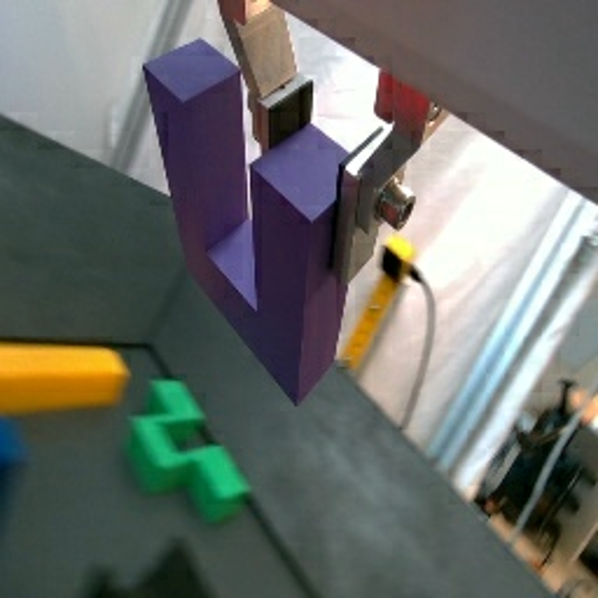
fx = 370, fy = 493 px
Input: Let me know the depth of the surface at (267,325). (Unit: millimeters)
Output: 171 mm
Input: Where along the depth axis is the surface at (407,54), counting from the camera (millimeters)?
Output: 71 mm
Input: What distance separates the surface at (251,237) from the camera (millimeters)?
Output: 200 mm
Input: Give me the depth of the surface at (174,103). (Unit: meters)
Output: 0.149 m
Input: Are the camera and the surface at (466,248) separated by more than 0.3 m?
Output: yep
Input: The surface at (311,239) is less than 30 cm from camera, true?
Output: yep
